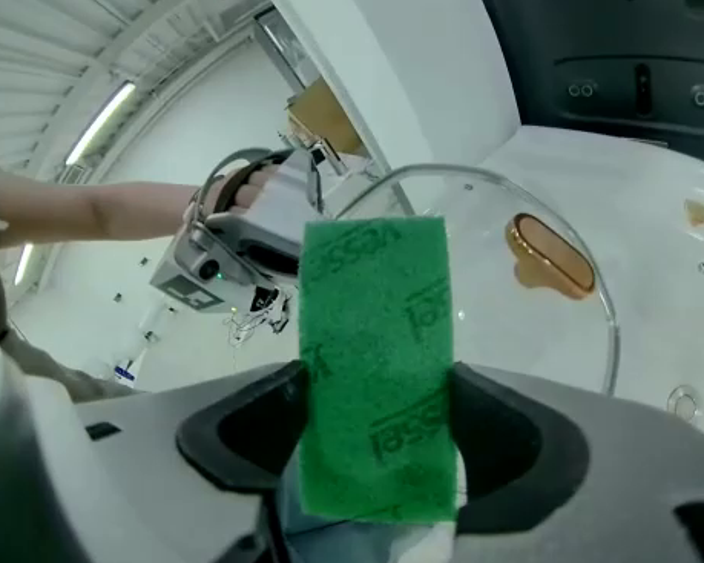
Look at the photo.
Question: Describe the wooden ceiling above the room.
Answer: The ceiling is white and ribbed, not wooden.

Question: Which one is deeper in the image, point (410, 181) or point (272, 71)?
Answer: point (272, 71)

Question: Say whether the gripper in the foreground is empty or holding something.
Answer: The gripper is holding something between its jaws.

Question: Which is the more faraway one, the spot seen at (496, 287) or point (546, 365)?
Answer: the spot seen at (496, 287)

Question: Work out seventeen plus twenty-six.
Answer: Forty-three

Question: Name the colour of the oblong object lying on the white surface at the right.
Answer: It is brown with a glossy, coppery look.

